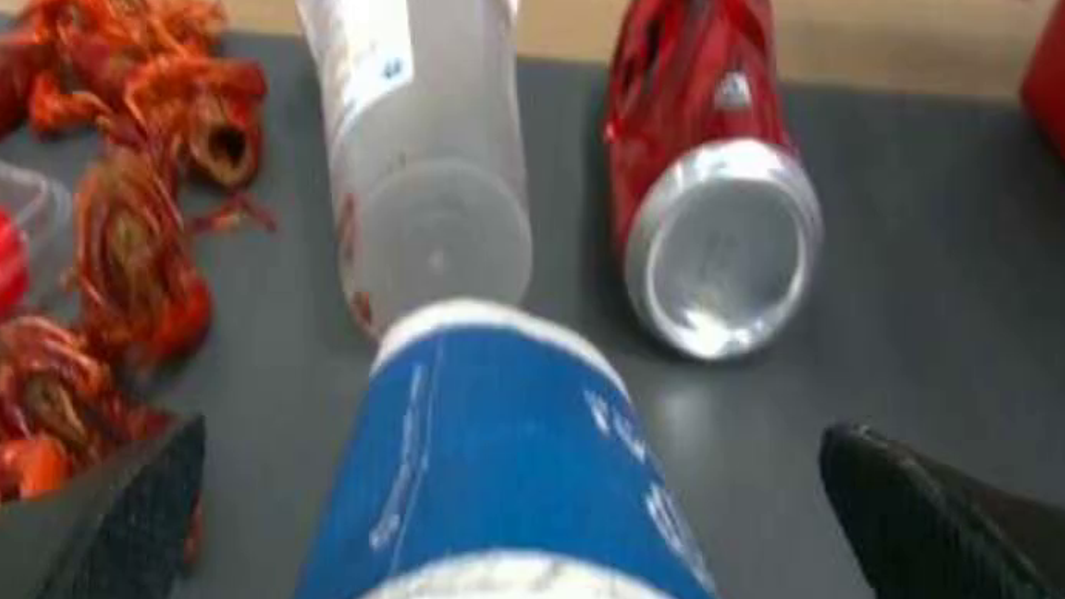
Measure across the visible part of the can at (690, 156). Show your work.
Real size ≈ 5.7 cm
Edges: (610, 176), (787, 133)
Apparent size = √((787 − 610)² + (176 − 133)²) = 182 px
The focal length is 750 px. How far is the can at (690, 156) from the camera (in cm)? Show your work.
Depth = focal length × real size ÷ apparent size = 750 × 5.7 ÷ 182 = 23.5 cm
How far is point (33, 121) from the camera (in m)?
0.33
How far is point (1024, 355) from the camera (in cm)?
24.4
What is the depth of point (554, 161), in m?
0.32
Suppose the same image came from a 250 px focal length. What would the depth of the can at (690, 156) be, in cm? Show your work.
Depth = focal length × real size ÷ apparent size = 250 × 5.7 ÷ 182 = 7.8 cm
